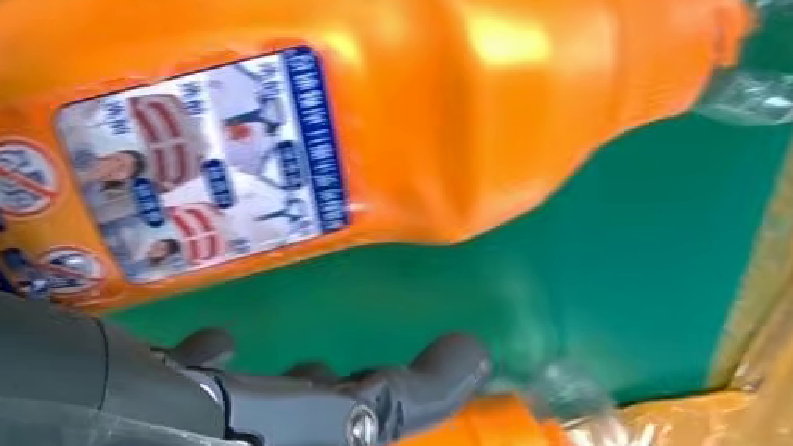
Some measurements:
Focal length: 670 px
1. If I poke the bottle @ (x=186, y=108) on its left side, will it slide toward the centre of the photo?
yes
2. Seen through the back of a slide of this image, which side holds the bottle @ (x=186, y=108), right or left?
right
